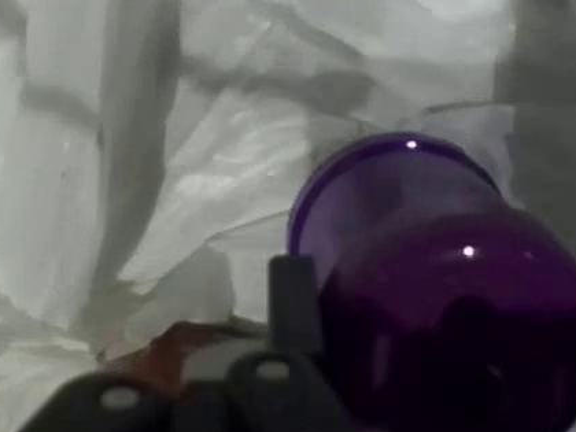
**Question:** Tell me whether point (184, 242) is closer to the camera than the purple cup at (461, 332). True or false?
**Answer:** false

